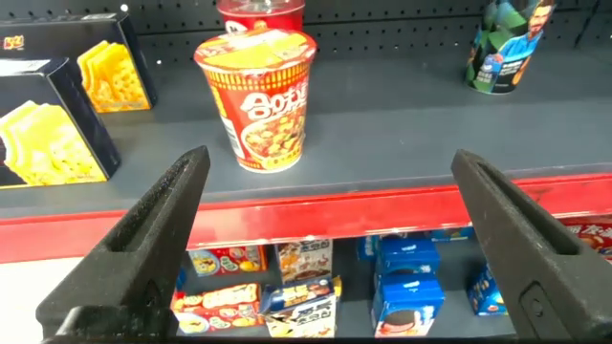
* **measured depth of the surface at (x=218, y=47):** 10 inches.
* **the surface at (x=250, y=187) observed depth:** 11 inches.
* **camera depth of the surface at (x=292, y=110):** 10 inches.
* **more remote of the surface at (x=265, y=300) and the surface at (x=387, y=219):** The surface at (x=265, y=300).
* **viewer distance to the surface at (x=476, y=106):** 15 inches.
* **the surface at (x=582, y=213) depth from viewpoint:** 11 inches.
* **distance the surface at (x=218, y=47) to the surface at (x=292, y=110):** 3 inches.
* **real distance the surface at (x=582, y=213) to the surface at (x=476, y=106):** 6 inches.
